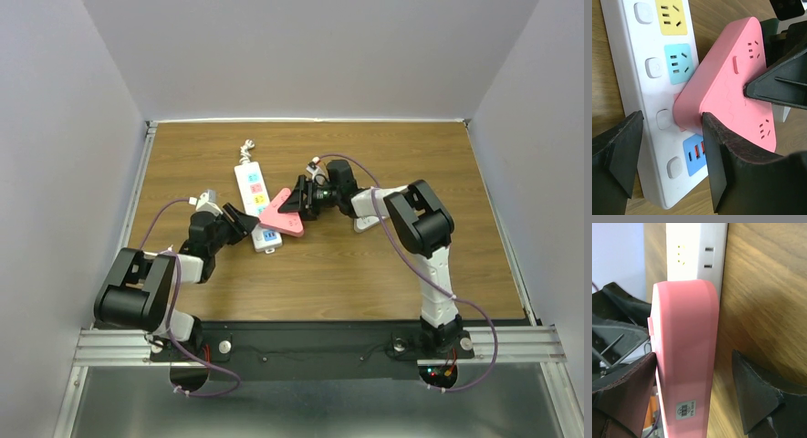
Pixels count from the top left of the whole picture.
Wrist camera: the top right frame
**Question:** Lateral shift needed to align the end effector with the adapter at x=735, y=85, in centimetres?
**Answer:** right: 6 cm

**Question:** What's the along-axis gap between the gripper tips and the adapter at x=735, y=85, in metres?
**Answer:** approx. 0.04 m

